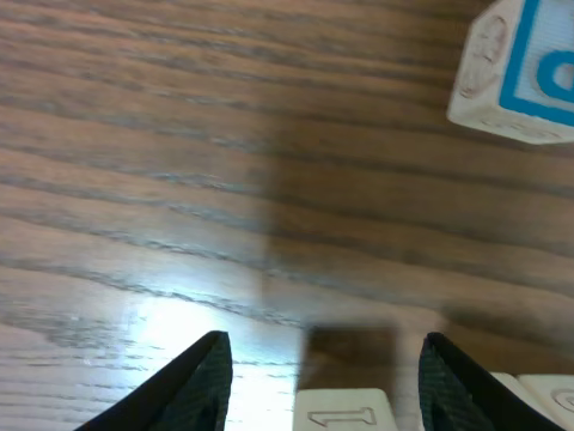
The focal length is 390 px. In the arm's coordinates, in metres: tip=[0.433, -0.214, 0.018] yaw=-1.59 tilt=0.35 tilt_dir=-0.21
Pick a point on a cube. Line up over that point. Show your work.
Cube: pixel (554, 49)
Spot straight below the gripper: (313, 315)
Error right in the image ≈ 0.050 m
Error up in the image ≈ 0.071 m
Image right, in the arm's axes = (cos(yaw), sin(yaw)) = (cos(-1.59), sin(-1.59)) = (-0.019, -1.000)
Image up, in the arm's axes = (-sin(yaw), cos(yaw)) = (1.000, -0.019)
Move = error right × image right + error up × image up = 0.050 × (-0.019, -1.000) + 0.071 × (1.000, -0.019) = (0.070, -0.051) m
Goal = tip + move = (0.433, -0.214) + (0.070, -0.051) = (0.503, -0.265) m
Distance to move = √(0.070² + (-0.051)²) = 0.087 m
Lined up to begin with (within 0.02 m)? 0.087 ≥ 0.02, so no
